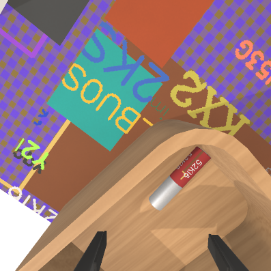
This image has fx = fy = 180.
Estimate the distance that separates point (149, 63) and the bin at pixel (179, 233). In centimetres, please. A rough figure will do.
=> 11 cm
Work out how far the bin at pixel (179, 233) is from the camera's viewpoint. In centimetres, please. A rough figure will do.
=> 12 cm
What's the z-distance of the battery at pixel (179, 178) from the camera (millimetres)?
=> 100 mm
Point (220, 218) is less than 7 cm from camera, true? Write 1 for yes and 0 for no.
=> 0
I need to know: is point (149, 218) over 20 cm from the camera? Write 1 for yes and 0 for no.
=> 0
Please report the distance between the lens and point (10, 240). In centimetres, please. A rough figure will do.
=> 12 cm
